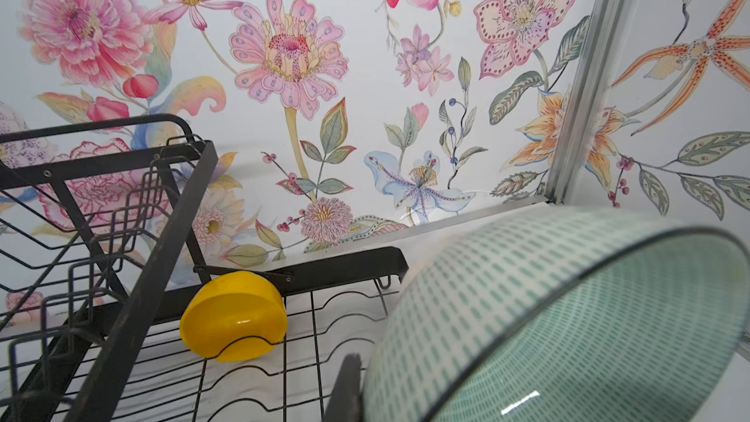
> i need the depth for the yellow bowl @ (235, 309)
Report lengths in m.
0.368 metres.
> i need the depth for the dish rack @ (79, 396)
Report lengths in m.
0.118 metres.
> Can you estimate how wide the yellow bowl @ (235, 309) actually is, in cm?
11.1 centimetres.
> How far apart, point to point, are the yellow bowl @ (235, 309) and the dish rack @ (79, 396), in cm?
26.0 centimetres.
